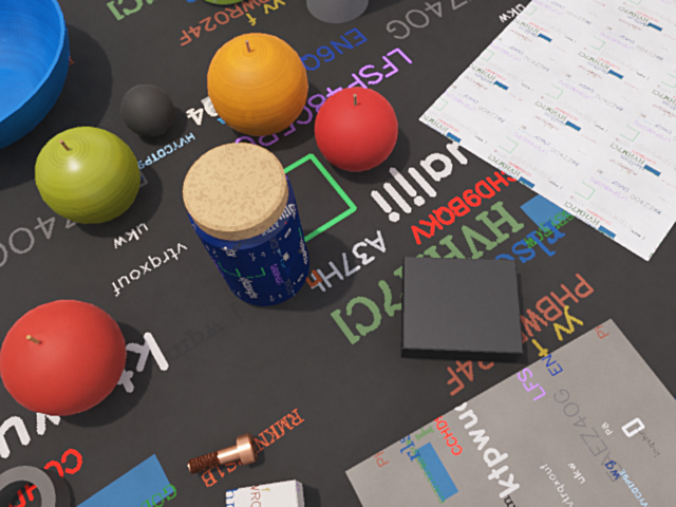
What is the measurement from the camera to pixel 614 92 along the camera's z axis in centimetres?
48.5

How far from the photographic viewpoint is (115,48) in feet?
1.762

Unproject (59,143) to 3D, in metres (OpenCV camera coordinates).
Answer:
(-0.201, -0.080, 0.408)

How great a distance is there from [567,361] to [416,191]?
0.567 ft

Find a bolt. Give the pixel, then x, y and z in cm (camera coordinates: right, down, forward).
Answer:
(226, 455), at (-7.1, 12.9, 36.1)

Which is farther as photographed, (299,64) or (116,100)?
(116,100)

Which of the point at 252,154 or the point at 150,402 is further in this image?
the point at 150,402

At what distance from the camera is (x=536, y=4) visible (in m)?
0.533

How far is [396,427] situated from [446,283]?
10.3 cm

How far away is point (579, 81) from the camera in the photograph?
0.491 meters

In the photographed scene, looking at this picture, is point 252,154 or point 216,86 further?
point 216,86

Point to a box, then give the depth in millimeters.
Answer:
(461,310), 383 millimeters

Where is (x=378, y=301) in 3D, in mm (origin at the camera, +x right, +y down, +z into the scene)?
(30, 35, 415)

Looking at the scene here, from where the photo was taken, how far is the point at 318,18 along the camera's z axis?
1.766 feet

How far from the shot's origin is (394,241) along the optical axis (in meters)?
0.436

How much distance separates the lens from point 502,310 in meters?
0.382

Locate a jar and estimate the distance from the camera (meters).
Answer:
[248, 222], 0.310 meters

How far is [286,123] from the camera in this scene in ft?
1.490

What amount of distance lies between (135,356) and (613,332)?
0.326 meters

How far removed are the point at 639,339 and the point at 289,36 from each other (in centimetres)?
39.2
